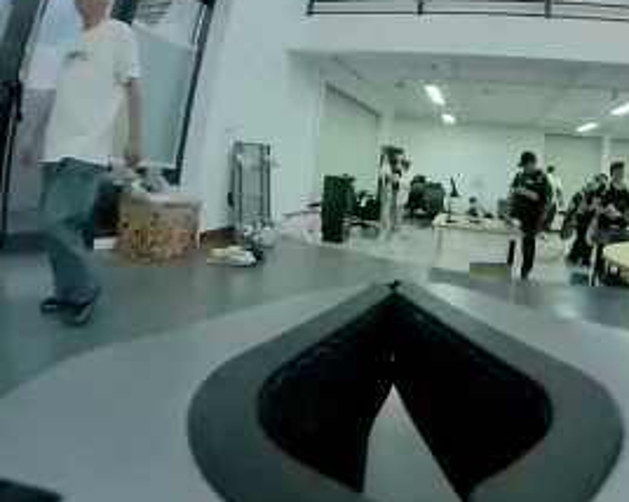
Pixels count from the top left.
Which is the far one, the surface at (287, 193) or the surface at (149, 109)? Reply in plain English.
Of the surface at (287, 193) and the surface at (149, 109), the more distant from the viewpoint is the surface at (287, 193).
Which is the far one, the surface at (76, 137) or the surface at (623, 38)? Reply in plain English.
Of the surface at (76, 137) and the surface at (623, 38), the more distant from the viewpoint is the surface at (623, 38).
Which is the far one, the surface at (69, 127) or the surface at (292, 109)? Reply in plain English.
Of the surface at (69, 127) and the surface at (292, 109), the more distant from the viewpoint is the surface at (292, 109).
